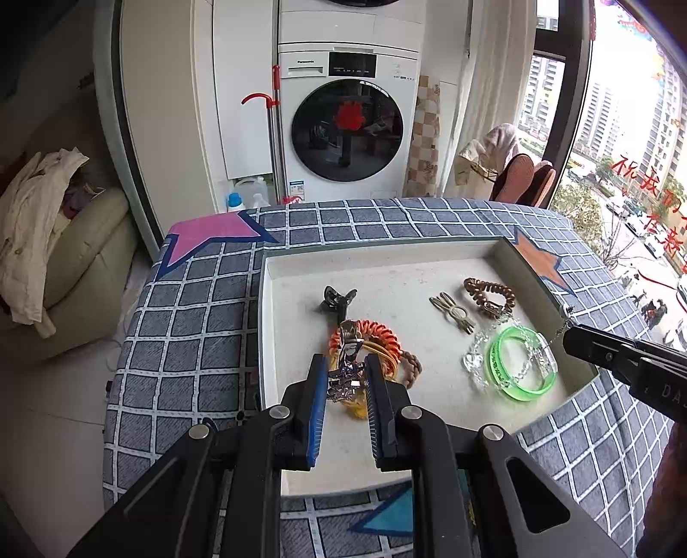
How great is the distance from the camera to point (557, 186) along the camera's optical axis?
32.33 inches

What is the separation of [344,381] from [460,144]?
1.260 metres

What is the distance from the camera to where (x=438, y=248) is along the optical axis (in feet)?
0.932

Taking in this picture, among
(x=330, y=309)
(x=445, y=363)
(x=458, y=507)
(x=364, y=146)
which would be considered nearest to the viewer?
(x=458, y=507)

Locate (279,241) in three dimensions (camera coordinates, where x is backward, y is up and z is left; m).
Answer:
(-0.318, 0.065, 0.083)

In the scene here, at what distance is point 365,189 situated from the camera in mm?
1226

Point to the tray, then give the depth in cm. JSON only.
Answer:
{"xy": [451, 263], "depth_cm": 29.6}

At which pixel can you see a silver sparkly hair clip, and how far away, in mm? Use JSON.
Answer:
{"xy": [347, 364], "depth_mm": 132}

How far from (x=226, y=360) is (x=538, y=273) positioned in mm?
393

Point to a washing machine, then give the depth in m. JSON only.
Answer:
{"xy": [348, 128], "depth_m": 0.974}

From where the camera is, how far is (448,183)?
1.071 m

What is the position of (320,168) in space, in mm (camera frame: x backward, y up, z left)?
(-1099, 563, 116)

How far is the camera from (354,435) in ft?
0.551

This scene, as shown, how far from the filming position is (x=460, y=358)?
0.212 metres

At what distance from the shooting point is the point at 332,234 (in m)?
0.330

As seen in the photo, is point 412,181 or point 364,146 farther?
point 412,181

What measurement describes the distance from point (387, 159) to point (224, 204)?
0.759m

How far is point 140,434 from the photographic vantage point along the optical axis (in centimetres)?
14.9

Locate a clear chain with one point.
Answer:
(476, 356)

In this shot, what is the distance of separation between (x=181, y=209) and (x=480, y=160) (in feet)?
3.679

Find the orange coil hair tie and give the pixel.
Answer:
(377, 332)

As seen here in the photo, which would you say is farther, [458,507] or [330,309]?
[330,309]
